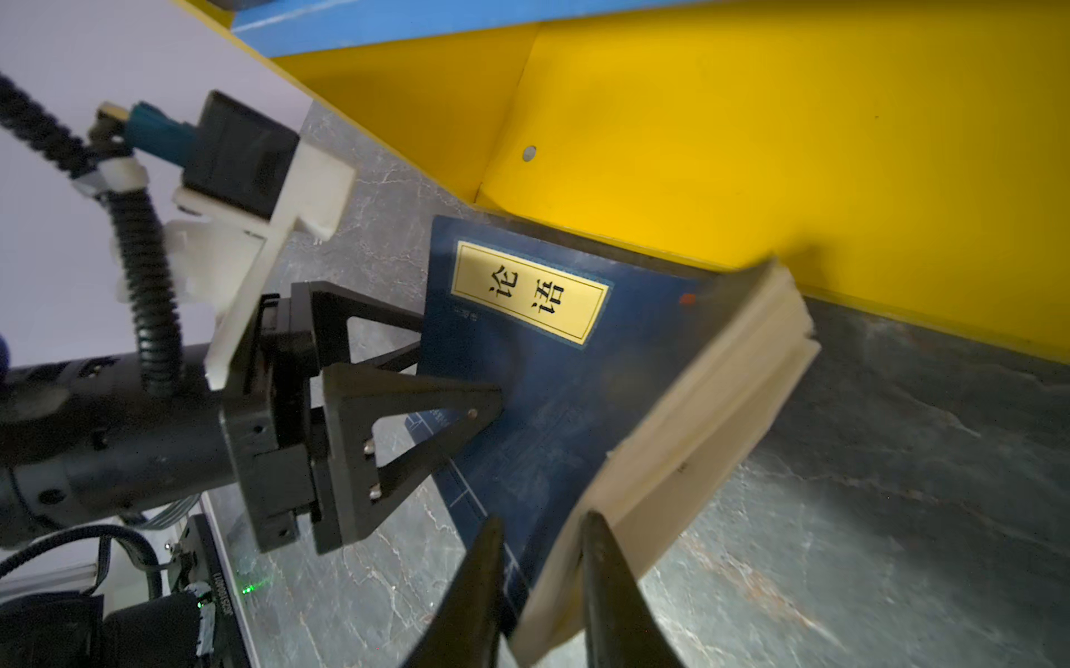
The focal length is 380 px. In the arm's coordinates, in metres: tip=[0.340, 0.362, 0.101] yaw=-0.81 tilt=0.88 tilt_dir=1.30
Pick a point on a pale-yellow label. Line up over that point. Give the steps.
Pale-yellow label: at (555, 300)
Where the gripper would land: (643, 494)
Gap right in the picture: about -0.031 m
Gap up in the picture: about 0.082 m
Picture right, in the arm's axes = (cos(yaw), sin(yaw)) = (cos(-0.81), sin(-0.81)) = (0.689, -0.724)
Picture up, in the arm's axes = (-sin(yaw), cos(yaw)) = (0.724, 0.689)
Move = gap right * picture right + gap up * picture up = -0.031 * (0.689, -0.724) + 0.082 * (0.724, 0.689) = (0.038, 0.079) m
Goal = tip + move = (0.340, 0.362) + (0.038, 0.079) = (0.378, 0.441) m
Distance to move = sqrt(0.038^2 + 0.079^2) = 0.088 m
Lined up to begin with (within 0.02 m)? 0.088 >= 0.02, so no
